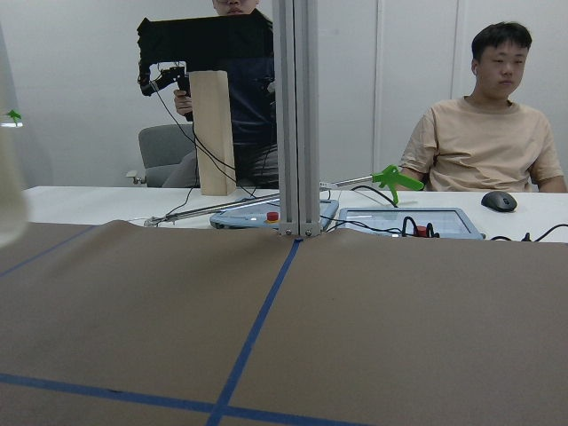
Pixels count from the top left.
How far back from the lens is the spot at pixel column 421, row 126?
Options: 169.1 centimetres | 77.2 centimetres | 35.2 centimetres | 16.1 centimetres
169.1 centimetres
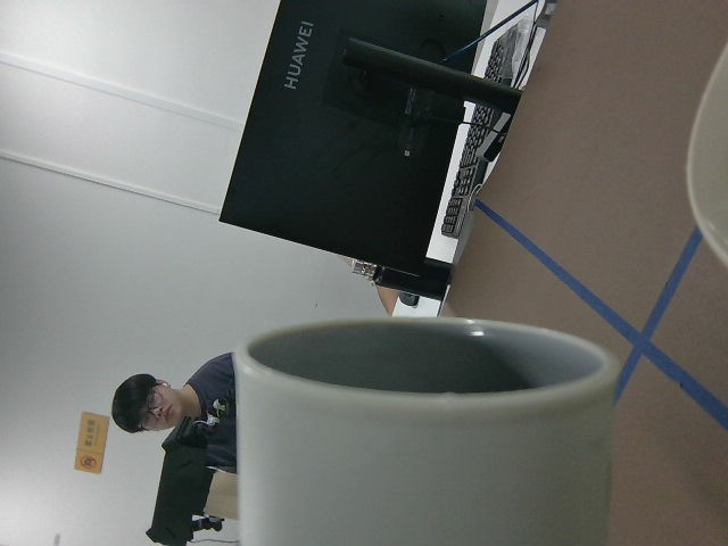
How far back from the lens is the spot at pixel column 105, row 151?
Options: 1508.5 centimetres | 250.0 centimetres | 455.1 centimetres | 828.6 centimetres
250.0 centimetres
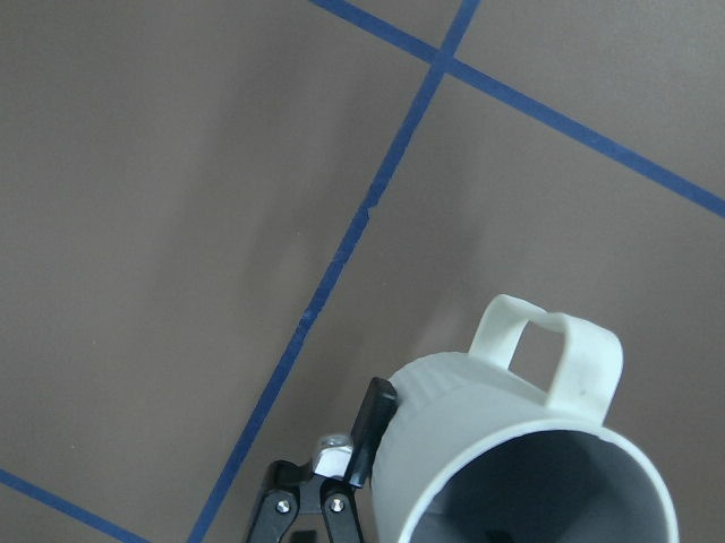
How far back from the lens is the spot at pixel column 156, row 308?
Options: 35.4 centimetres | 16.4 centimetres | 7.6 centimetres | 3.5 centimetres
35.4 centimetres
